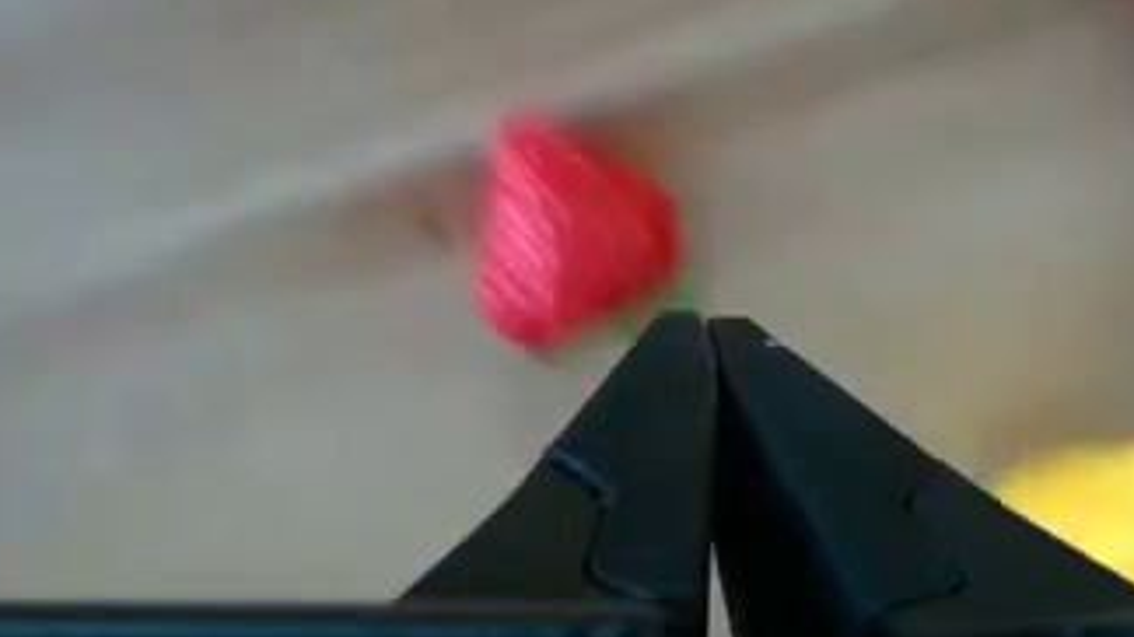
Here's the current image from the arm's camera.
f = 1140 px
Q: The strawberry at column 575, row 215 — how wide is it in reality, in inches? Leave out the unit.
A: 1.2
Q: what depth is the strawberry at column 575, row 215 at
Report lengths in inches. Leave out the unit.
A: 6.5
